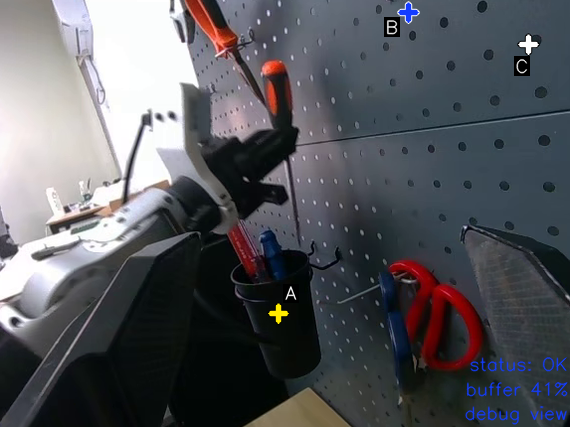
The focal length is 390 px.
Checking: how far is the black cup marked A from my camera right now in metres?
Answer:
About 0.371 meters.
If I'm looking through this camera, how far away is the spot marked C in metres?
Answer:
About 0.175 meters.
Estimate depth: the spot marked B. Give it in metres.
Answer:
About 0.228 meters.
